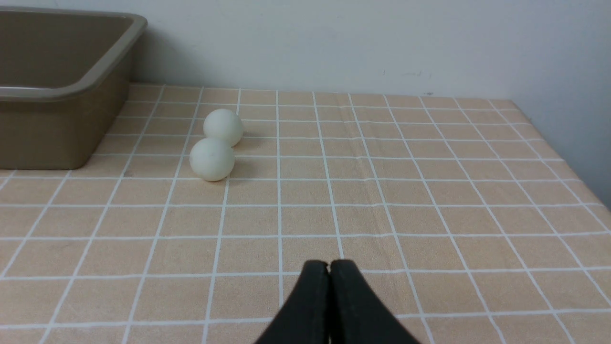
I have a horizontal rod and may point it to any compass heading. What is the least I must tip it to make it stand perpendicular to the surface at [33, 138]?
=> Around 15°.
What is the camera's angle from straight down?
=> Around 55°.
